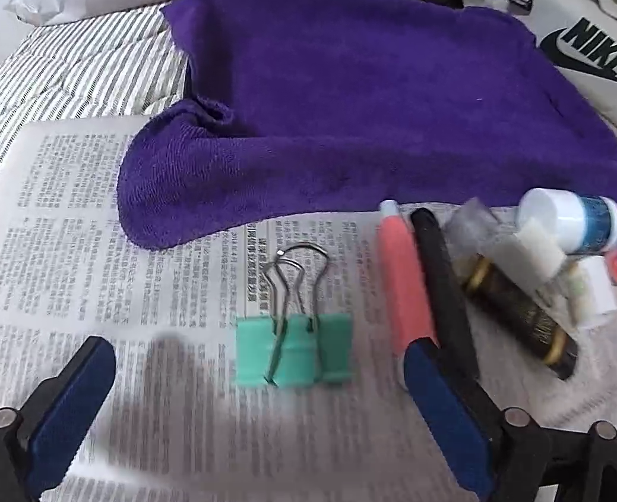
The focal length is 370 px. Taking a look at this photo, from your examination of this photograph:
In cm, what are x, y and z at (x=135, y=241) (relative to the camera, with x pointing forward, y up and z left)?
(14.1, 0.4, 7.3)

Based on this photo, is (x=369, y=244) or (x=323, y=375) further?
(x=369, y=244)

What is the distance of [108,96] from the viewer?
7.77 inches

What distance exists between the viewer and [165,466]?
0.097 metres

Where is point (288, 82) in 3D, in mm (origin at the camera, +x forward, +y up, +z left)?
(211, 105, 10)

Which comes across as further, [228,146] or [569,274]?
[569,274]

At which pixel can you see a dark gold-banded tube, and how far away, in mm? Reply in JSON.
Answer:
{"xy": [519, 316], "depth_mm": 137}

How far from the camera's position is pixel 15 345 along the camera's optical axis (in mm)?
106

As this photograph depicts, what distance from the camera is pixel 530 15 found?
0.901 ft

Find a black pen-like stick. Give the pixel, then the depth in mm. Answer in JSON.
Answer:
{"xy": [445, 284], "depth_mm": 137}

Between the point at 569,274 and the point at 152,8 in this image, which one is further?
the point at 152,8

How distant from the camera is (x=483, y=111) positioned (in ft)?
0.754

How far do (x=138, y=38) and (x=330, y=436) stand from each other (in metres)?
0.311

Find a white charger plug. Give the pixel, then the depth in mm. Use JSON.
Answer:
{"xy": [534, 248], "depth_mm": 142}

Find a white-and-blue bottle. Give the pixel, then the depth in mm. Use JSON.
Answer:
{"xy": [569, 215], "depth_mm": 149}

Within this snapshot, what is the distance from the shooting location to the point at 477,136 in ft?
0.692

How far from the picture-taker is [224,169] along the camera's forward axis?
14.0 cm

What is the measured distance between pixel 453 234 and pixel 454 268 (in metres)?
0.018

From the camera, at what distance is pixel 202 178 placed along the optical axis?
0.140 m

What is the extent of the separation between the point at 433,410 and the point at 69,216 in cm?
16.5

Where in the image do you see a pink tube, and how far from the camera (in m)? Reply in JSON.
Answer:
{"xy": [403, 278], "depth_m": 0.137}

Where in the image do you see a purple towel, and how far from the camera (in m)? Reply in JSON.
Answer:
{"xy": [361, 93], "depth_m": 0.214}

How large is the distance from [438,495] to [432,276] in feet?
0.274
